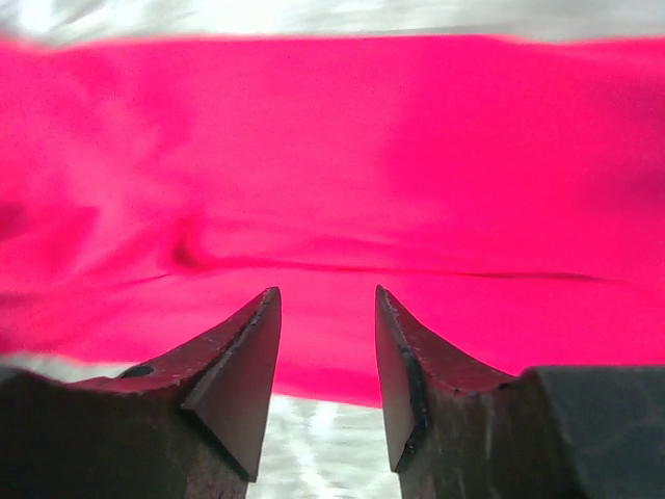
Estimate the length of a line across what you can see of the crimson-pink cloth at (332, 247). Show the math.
True size ~ 23.0 cm
Edges: (332, 40), (332, 399)
Size in pixels = 399 - 40 = 359 px
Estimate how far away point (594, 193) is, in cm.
19.7
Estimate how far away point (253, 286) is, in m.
0.28
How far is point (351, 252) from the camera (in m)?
0.25
